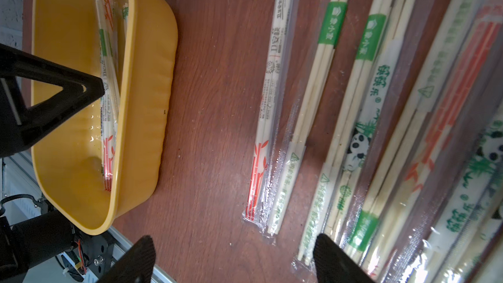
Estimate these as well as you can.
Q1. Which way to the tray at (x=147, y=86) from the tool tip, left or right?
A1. Left.

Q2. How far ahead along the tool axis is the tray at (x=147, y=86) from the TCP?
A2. Roughly 11.3 cm.

